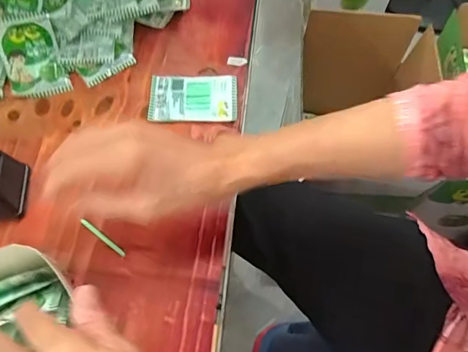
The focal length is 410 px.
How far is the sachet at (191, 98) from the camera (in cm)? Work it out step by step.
Edge pixels: (149, 98), (237, 98)
Actual size: about 10.6 cm
Size in pixels = 237 - 149 = 88 px
Depth = focal length * actual size / size in pixels = 410 * 10.6 / 88 = 49.4 cm
